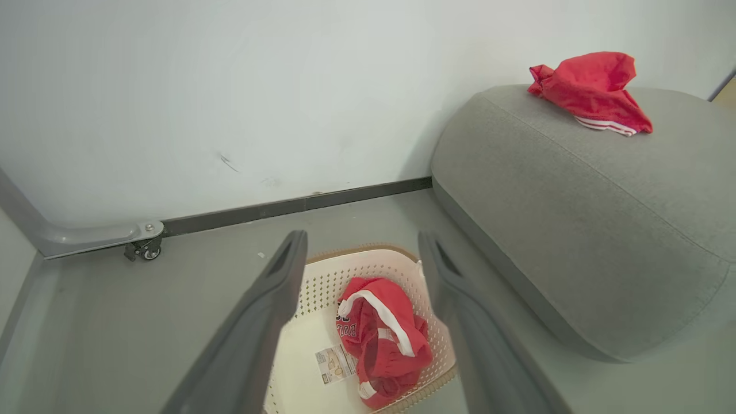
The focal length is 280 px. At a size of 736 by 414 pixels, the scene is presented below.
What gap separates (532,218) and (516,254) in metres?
0.089

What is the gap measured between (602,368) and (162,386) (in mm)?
788

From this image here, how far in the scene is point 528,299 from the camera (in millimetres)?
586

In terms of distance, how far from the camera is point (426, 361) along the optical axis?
39.9 cm

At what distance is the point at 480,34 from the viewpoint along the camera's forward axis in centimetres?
60.3

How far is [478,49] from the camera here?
62.5 cm

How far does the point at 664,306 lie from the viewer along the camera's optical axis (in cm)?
35.7

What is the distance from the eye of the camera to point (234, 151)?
0.561 m

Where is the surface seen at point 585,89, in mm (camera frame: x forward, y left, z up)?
(448, -353, 182)

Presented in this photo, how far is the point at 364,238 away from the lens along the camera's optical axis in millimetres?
691

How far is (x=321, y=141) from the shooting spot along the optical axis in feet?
2.054

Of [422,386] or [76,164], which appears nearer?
[422,386]

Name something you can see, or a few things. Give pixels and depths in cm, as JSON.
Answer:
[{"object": "grey seat", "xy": [575, 218], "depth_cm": 44.3}, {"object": "cream basket", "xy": [328, 282], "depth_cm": 49.2}]

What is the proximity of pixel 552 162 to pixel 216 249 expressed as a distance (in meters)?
0.685

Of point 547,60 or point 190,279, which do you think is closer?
point 190,279

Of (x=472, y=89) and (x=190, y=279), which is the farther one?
(x=472, y=89)

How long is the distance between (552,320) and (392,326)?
352 mm

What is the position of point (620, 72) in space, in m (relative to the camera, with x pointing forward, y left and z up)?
(0.458, -0.427, 0.218)
